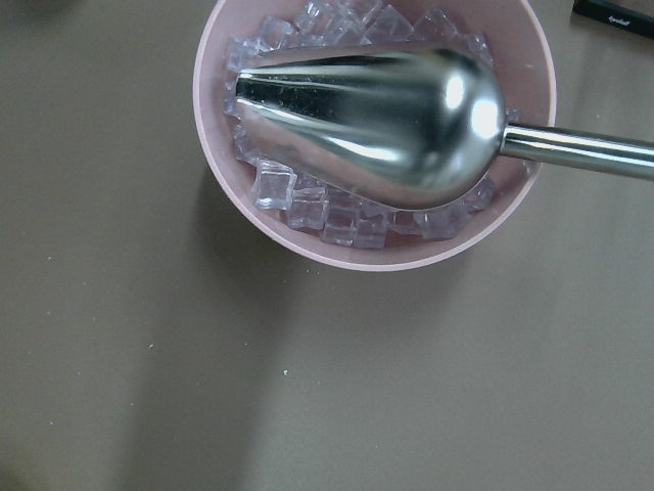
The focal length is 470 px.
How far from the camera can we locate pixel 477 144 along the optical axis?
0.799 feet

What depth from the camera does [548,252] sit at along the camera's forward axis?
354mm

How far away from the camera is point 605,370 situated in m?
0.349

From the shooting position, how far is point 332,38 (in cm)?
29.4

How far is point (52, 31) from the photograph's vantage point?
0.354 meters

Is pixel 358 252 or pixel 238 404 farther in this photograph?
pixel 238 404

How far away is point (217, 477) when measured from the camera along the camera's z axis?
33.6 cm

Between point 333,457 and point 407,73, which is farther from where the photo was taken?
point 333,457

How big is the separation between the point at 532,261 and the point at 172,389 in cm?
28.0

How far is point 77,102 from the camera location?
351mm

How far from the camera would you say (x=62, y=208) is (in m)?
0.345

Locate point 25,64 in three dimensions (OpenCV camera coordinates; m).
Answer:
(-0.227, -0.134, 0.352)

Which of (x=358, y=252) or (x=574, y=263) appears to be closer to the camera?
(x=358, y=252)

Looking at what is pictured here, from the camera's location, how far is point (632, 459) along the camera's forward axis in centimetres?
34.5

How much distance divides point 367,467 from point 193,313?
167mm

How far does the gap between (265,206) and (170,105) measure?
0.437ft

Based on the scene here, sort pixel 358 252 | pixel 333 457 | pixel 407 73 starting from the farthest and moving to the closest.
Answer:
pixel 333 457
pixel 358 252
pixel 407 73

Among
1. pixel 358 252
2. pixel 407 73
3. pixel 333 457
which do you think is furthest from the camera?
pixel 333 457

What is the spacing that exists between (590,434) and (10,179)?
46.4 centimetres

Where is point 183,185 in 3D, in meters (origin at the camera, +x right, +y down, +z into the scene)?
(-0.107, -0.043, 0.349)

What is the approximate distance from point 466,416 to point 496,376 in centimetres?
3.6

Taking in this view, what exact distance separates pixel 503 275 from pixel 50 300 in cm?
33.1

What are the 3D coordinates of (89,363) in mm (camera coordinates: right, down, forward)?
(-171, 86, 338)
